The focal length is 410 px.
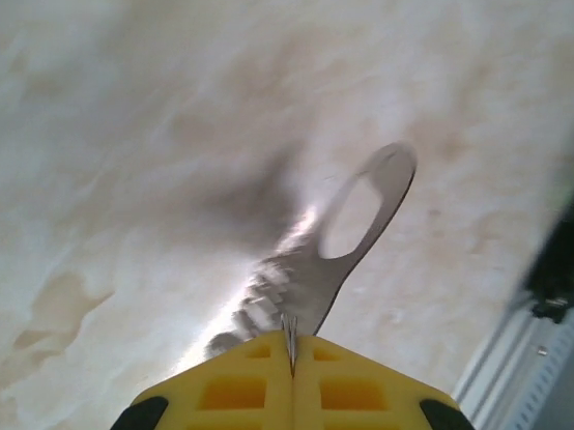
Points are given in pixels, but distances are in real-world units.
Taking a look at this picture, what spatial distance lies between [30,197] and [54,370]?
8.2 cm

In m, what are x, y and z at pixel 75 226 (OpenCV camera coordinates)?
(-0.099, 0.005, 0.190)

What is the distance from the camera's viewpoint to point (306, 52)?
9.49 inches

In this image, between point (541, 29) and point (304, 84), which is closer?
point (304, 84)

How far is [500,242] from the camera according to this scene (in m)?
0.35

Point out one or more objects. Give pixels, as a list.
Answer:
- keyring [349,235]

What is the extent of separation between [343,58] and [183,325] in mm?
186

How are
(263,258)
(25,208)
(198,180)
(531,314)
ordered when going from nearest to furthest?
(25,208) → (198,180) → (263,258) → (531,314)

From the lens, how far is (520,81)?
1.134ft

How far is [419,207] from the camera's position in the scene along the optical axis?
0.980ft

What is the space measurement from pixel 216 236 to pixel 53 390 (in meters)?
0.10

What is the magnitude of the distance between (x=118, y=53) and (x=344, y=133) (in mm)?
138

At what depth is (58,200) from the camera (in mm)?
186

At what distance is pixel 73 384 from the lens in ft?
0.65

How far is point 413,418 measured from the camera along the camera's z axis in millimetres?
60

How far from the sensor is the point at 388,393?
67 millimetres

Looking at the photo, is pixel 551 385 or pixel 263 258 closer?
pixel 263 258

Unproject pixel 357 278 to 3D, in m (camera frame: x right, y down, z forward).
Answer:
(0.048, 0.043, 0.276)
